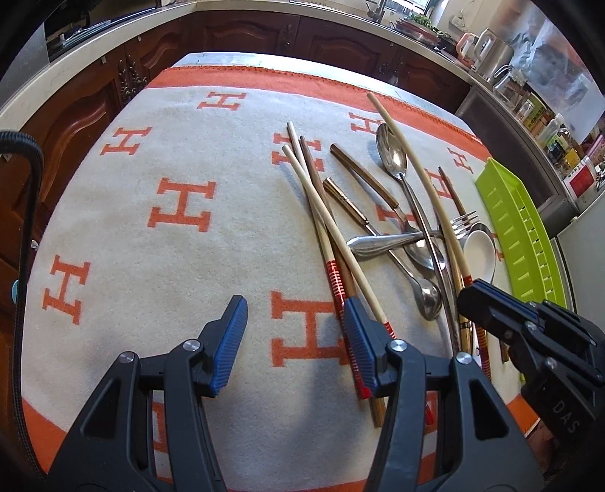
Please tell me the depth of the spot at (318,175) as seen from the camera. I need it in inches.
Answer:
7.2 in.
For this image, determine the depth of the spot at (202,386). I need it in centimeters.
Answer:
6.3 cm.
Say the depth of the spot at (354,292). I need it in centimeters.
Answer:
14.0 cm.
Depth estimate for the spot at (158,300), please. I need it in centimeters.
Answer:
11.5 cm.
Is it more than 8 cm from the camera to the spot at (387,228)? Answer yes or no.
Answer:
Yes.
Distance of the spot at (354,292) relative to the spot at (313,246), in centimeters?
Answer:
4.1 cm.
